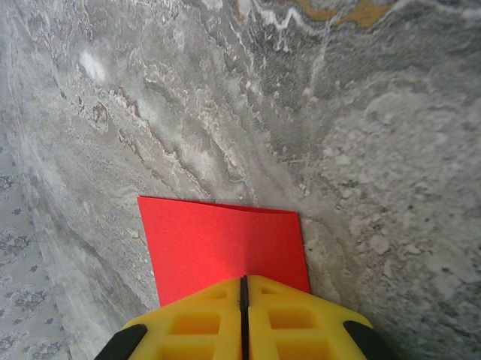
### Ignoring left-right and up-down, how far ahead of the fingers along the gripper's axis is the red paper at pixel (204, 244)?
Approx. 0.7 in.

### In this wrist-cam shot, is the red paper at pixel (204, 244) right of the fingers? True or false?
False.

